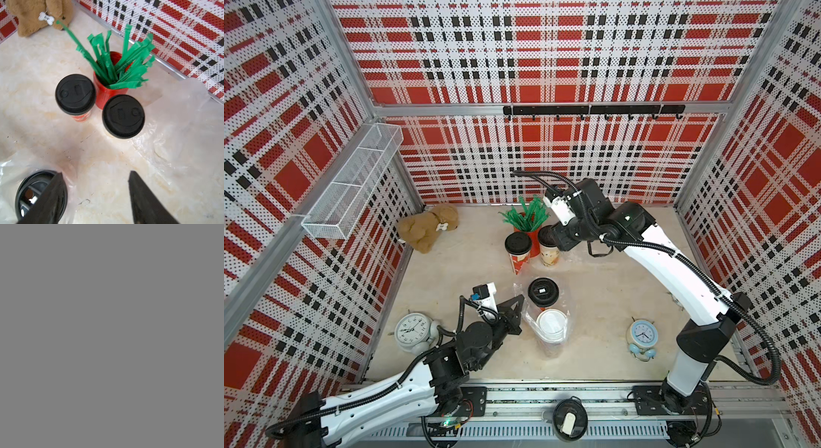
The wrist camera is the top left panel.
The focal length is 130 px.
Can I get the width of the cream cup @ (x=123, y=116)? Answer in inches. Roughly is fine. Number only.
3
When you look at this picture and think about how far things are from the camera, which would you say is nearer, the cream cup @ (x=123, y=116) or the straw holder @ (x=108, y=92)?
cream cup
